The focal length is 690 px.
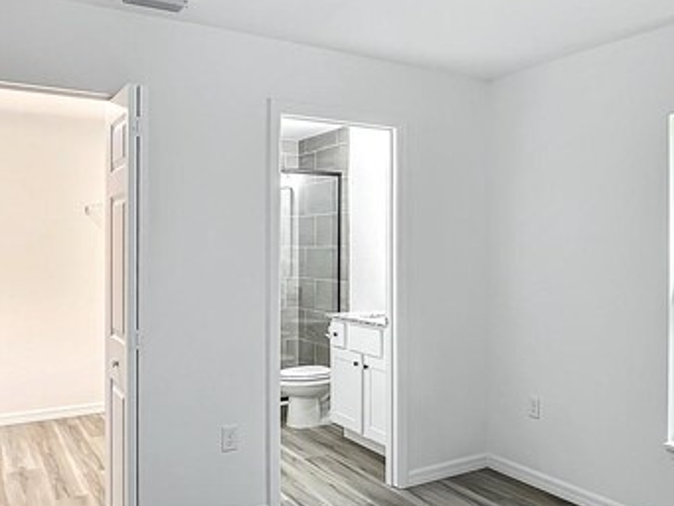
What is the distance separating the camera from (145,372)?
323cm

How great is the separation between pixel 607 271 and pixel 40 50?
9.40ft

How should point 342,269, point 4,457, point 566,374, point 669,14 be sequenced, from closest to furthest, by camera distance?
point 669,14
point 566,374
point 4,457
point 342,269

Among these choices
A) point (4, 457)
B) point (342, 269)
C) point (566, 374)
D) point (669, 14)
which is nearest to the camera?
point (669, 14)

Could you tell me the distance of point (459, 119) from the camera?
4.18 m

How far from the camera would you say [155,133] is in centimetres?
325

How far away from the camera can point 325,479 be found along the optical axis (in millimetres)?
4143

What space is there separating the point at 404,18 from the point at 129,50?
1264 mm

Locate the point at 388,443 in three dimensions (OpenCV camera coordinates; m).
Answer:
(0.31, 1.12, 4.08)

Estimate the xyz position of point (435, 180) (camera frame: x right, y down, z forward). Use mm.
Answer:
(596, -432, 4103)

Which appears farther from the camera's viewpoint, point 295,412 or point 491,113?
point 295,412

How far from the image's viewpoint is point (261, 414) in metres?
3.54

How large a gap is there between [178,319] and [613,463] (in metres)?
2.30

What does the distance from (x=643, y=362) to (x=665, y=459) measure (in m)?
0.46

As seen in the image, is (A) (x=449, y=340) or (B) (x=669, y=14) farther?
(A) (x=449, y=340)

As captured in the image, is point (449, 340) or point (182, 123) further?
point (449, 340)

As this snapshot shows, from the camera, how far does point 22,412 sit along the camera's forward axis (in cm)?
562

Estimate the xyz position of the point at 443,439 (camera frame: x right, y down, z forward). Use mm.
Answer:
(651, 1128, 4161)

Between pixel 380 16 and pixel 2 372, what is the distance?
4216 millimetres

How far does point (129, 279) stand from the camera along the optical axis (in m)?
2.78

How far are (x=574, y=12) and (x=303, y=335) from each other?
12.8 ft

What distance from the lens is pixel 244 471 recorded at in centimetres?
349

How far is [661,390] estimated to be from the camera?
127 inches
